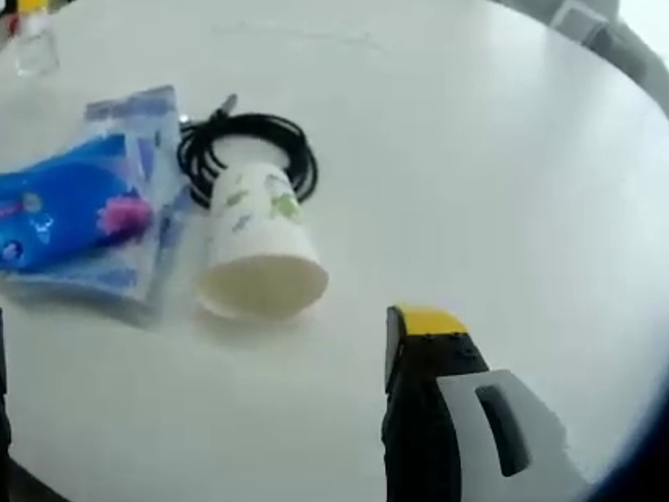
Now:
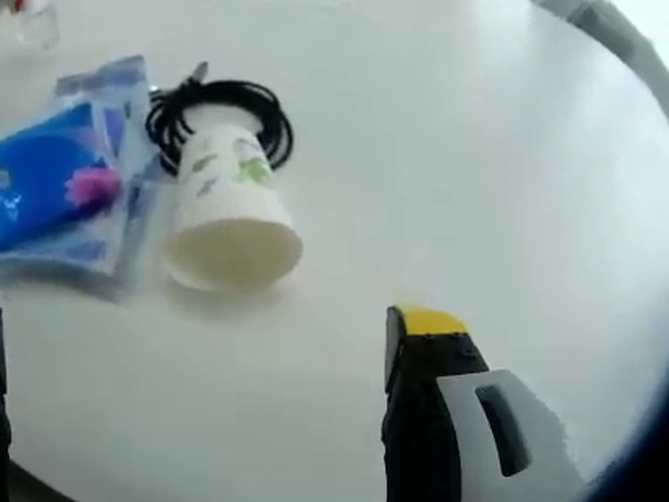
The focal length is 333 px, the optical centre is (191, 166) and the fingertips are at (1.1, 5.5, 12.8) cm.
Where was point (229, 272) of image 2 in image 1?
[258, 303]
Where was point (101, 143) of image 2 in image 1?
[134, 173]
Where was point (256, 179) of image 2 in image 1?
[286, 215]
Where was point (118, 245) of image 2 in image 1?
[149, 274]
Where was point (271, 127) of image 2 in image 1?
[298, 162]
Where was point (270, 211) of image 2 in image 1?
[299, 247]
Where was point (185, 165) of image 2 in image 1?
[218, 199]
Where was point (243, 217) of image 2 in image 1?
[275, 253]
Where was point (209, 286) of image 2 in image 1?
[238, 315]
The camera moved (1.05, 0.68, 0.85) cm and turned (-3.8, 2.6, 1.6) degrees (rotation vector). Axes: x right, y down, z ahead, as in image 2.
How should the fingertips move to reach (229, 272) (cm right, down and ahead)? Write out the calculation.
Match in image 1: (258, 303)
Lens distortion: too large to triangulate
Depth by eye ≈ 16.4 cm
Right of the camera ≈ 2.0 cm
Down from the camera ≈ 5.4 cm
From the fingertips = (right, down, depth) − fingertips = (2.0, 5.4, 16.4) − (1.1, 5.5, 12.8) = (0.9, -0.1, 3.6) cm
Would the fingertips close on that exact spot? no
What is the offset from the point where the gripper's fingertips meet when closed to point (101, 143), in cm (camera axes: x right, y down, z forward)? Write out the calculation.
Match in image 1: (134, 173)
Lens distortion: too large to triangulate
Depth by eye ≈ 21.9 cm
Right of the camera ≈ -6.1 cm
Down from the camera ≈ -1.6 cm
From the fingertips = (right, down, depth) − fingertips = (-6.1, -1.6, 21.9) − (1.1, 5.5, 12.8) = (-7.2, -7.1, 9.1) cm
Would the fingertips close on that exact spot? no
